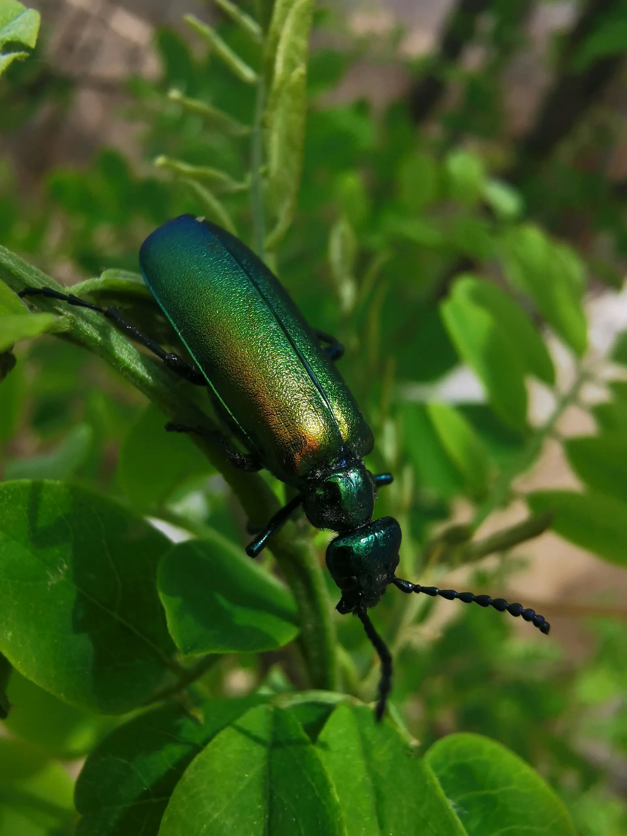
the green leaf at pixel (487, 352) camera distance (cm): 5.8
